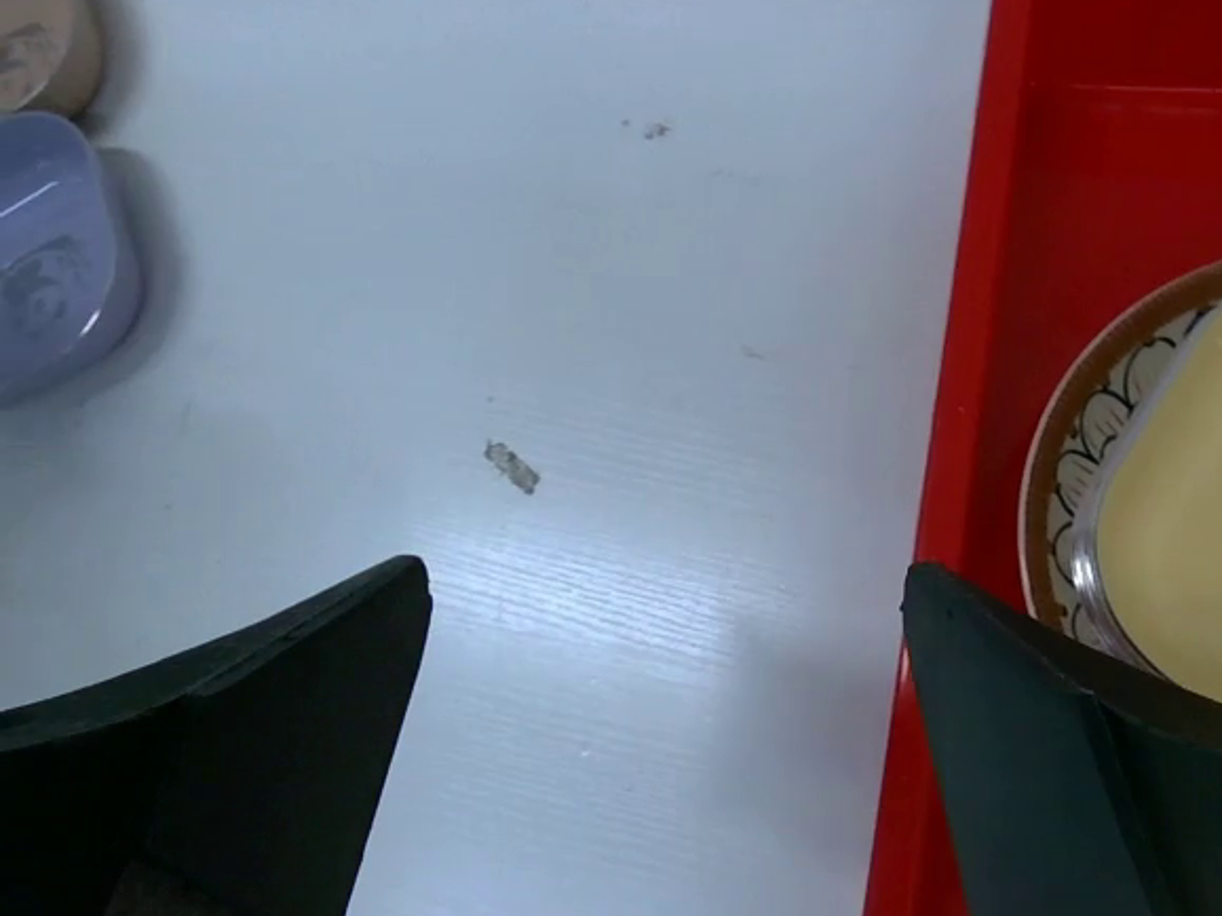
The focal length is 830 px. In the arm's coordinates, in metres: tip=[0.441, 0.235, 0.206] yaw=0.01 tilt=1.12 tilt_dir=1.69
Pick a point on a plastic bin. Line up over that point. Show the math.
Plastic bin: at (993, 290)
Where the gripper would land: (785, 629)
Offset right in the picture ≈ 0.077 m
Offset up in the picture ≈ 0.099 m
Picture right, in the arm's axes = (cos(yaw), sin(yaw)) = (cos(0.01), sin(0.01)) = (1.000, 0.010)
Picture up, in the arm's axes = (-sin(yaw), cos(yaw)) = (-0.010, 1.000)
Move = offset right × picture right + offset up × picture up = 0.077 × (1.000, 0.010) + 0.099 × (-0.010, 1.000) = (0.076, 0.100) m
Target = tip + move = (0.441, 0.235) + (0.076, 0.100) = (0.517, 0.335) m
Length of the move = √(0.076² + 0.100²) = 0.126 m
Lined up already (within 0.02 m)? 0.126 ≥ 0.02, so no
